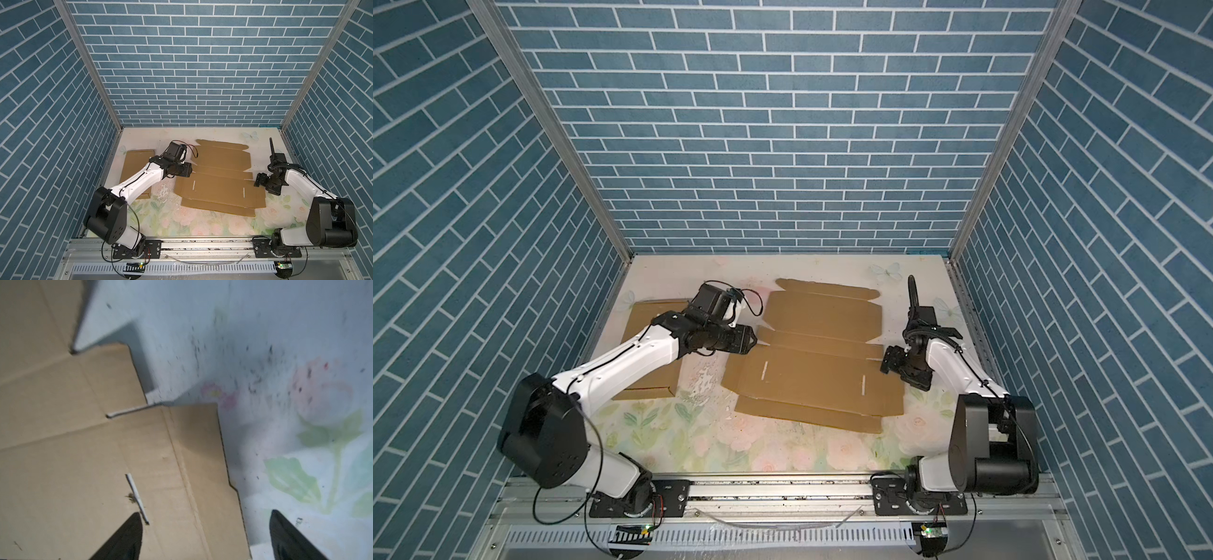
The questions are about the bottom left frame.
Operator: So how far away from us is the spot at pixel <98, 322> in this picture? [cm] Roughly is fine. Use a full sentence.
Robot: The z-distance from the camera to the spot at pixel <98, 322> is 12 centimeters.
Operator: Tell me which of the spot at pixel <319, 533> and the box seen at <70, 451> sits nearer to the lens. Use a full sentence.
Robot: Depth-wise, of the spot at pixel <319, 533> and the box seen at <70, 451>, the nearer is the spot at pixel <319, 533>.
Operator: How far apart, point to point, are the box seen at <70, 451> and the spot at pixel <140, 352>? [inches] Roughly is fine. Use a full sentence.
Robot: Going straight from the box seen at <70, 451> to the spot at pixel <140, 352> covers 5 inches.
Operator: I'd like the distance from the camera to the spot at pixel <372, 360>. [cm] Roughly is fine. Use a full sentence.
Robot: The spot at pixel <372, 360> is at a depth of 8 centimeters.
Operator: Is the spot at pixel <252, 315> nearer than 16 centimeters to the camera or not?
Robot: yep
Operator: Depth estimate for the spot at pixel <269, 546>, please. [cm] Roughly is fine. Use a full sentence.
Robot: The spot at pixel <269, 546> lies at roughly 14 centimeters from the camera.
